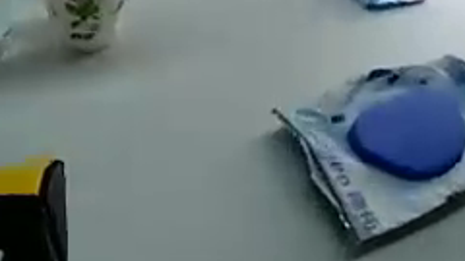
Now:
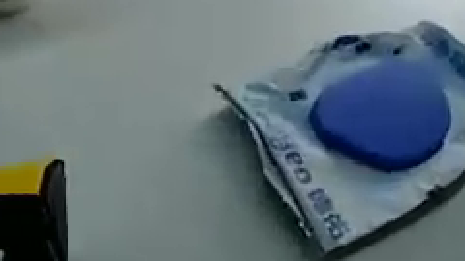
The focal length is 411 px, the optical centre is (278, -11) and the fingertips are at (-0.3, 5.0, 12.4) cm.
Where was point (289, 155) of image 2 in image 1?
[333, 164]
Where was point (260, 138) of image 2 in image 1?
[309, 150]
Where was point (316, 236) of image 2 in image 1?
[354, 228]
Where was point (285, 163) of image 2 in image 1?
[329, 170]
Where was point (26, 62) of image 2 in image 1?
[108, 93]
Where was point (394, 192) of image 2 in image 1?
[417, 195]
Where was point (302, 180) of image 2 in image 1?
[343, 183]
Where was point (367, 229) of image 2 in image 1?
[395, 223]
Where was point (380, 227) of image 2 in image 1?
[406, 223]
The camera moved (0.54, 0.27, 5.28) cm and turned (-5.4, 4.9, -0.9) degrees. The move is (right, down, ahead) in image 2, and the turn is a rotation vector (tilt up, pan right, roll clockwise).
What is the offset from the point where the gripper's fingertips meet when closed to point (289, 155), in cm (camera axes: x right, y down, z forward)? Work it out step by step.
Same point in image 1: (333, 164)
Lens distortion: too large to triangulate
Depth ≈ 19.0 cm
Right of the camera ≈ 0.5 cm
Down from the camera ≈ 8.2 cm
From the fingertips = (right, down, depth) − fingertips = (0.5, 8.2, 19.0) − (-0.3, 5.0, 12.4) = (0.8, 3.2, 6.6) cm
Between the fingers? no
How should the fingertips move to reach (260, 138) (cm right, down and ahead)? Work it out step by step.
Same point in image 1: (309, 150)
Lens distortion: too large to triangulate
Depth ≈ 19.2 cm
Right of the camera ≈ -0.9 cm
Down from the camera ≈ 7.3 cm
From the fingertips = (right, down, depth) − fingertips = (-0.9, 7.3, 19.2) − (-0.3, 5.0, 12.4) = (-0.6, 2.3, 6.8) cm
Between the fingers? no
